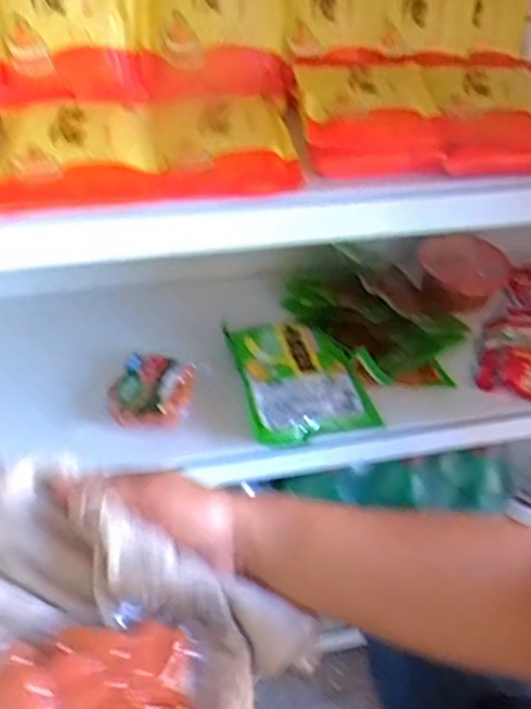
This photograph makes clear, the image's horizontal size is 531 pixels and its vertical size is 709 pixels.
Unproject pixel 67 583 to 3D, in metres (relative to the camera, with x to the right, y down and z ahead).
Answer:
(-0.108, 0.125, 0.362)

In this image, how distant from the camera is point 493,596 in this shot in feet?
1.159

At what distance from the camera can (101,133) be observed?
0.529m

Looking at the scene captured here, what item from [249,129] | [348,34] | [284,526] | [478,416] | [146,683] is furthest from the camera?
[478,416]

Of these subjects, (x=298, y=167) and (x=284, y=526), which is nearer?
(x=284, y=526)

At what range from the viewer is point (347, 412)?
746 mm

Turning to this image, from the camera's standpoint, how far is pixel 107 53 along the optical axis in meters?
0.572

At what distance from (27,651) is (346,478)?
539 mm

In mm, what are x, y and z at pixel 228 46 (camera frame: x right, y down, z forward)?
(-32, -270, 593)

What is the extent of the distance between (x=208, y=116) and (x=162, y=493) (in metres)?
0.334

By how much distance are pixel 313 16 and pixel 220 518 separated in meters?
0.459

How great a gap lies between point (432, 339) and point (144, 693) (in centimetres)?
54.6

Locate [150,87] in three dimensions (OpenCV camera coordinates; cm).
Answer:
(-10.0, -23.4, 59.4)

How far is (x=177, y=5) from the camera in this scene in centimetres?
57.9

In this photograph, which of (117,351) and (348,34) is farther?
(117,351)

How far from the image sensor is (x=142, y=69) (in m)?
0.595

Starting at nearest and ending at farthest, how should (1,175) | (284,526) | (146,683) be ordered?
(146,683)
(284,526)
(1,175)

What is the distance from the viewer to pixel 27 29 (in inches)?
21.97

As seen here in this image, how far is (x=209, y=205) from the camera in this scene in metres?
0.482

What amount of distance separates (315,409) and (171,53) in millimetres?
381

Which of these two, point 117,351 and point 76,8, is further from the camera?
point 117,351

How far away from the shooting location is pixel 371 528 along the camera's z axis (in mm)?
377

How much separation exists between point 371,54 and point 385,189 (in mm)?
205
